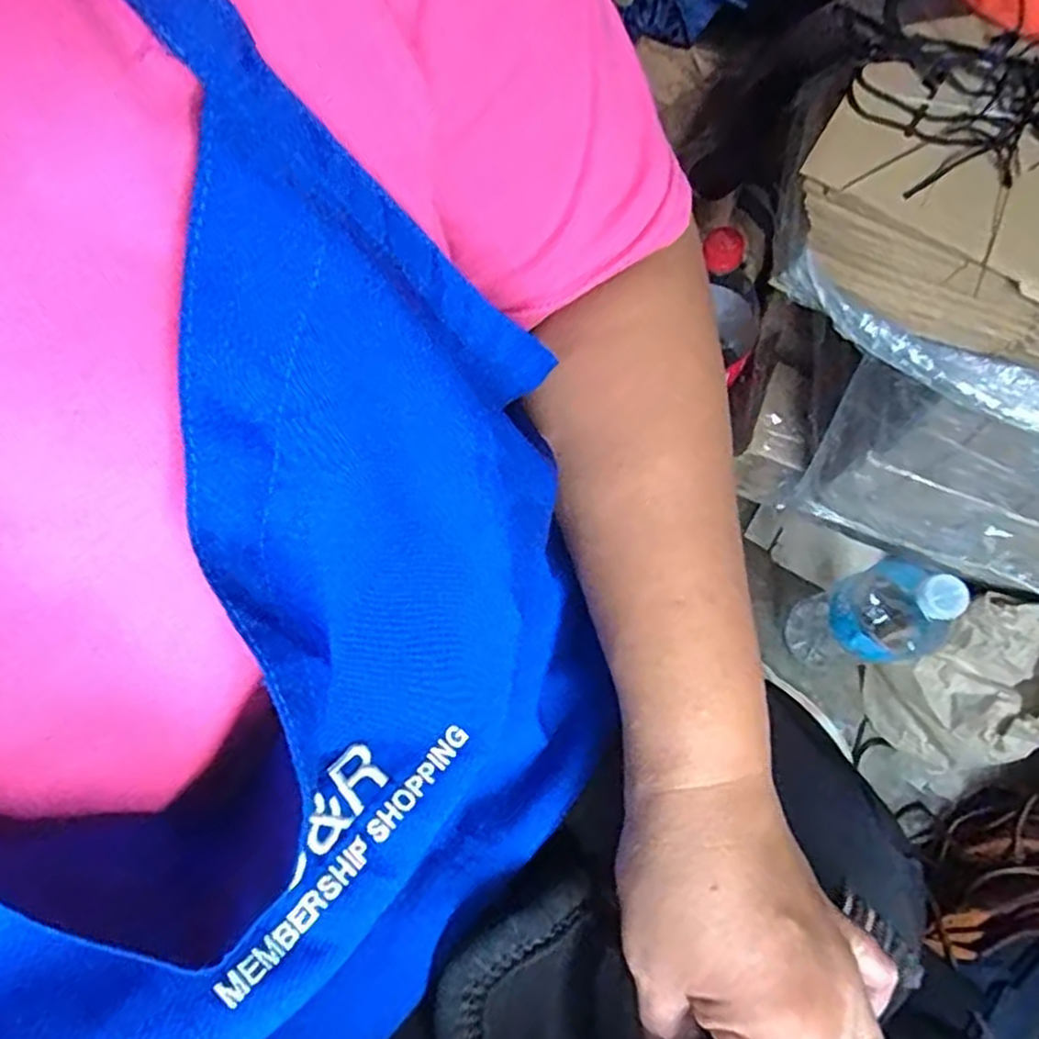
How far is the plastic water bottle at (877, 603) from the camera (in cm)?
59.9
